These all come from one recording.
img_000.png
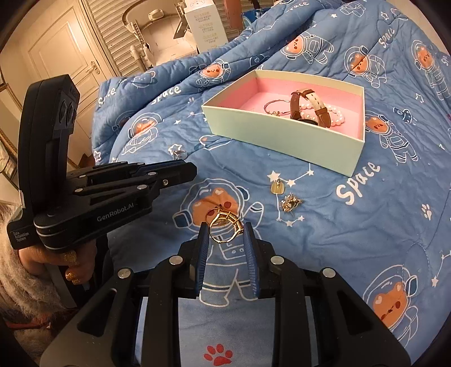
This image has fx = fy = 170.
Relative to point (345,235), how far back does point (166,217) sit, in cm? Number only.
5.5
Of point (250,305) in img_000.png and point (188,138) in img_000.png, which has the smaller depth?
point (250,305) in img_000.png
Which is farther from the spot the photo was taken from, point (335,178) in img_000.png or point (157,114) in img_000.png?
point (157,114) in img_000.png
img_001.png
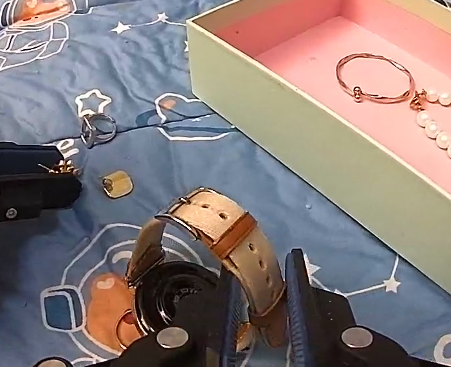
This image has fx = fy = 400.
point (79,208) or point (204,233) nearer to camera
point (204,233)
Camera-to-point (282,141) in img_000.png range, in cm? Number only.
17.7
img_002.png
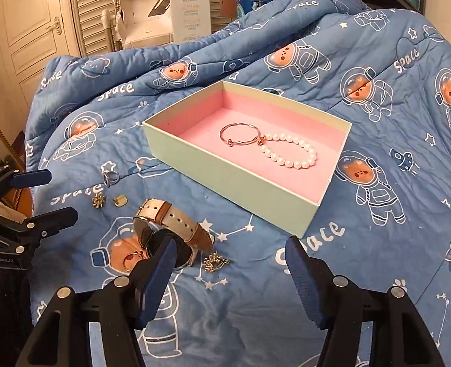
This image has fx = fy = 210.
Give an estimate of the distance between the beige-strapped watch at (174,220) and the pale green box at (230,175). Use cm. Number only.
6.5
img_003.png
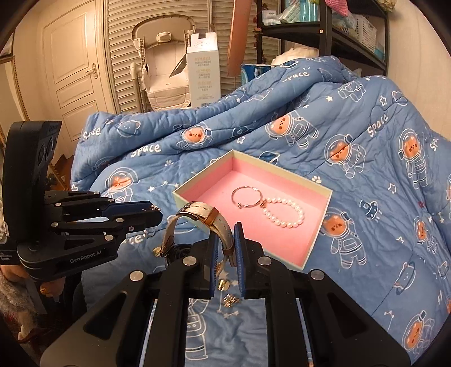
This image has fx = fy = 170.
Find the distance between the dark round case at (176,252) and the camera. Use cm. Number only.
12.8
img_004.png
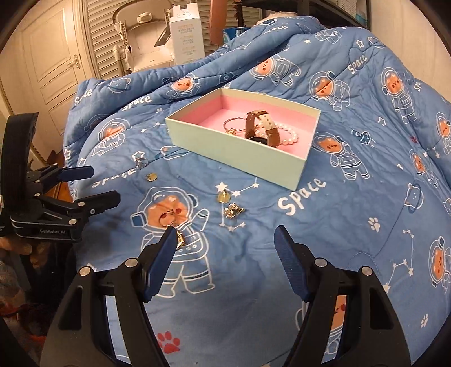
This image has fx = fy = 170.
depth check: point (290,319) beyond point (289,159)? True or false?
false
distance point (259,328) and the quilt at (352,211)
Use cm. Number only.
16.1
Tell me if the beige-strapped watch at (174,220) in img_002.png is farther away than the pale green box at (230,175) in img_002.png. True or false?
false
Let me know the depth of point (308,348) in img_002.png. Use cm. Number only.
11.1
